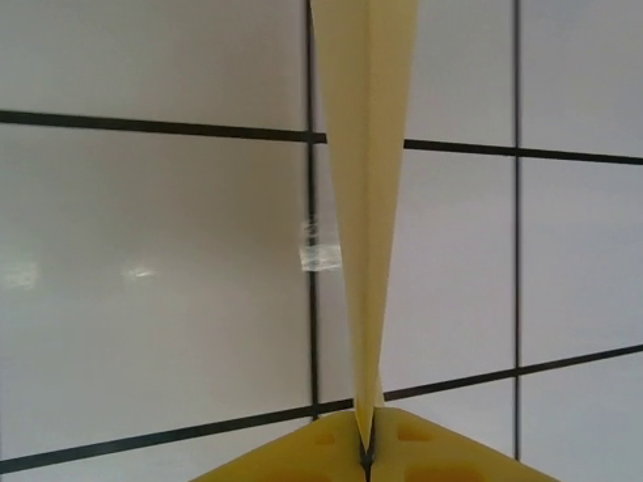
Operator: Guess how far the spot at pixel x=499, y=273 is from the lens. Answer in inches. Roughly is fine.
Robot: 9 in
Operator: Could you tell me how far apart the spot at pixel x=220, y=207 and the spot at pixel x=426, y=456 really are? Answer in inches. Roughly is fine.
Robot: 5 in
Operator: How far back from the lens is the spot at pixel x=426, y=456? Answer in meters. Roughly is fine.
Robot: 0.07 m
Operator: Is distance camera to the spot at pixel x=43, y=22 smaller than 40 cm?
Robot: Yes
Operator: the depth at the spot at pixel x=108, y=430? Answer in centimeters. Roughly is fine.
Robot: 16 cm
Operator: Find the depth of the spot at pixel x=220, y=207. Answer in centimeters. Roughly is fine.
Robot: 18 cm
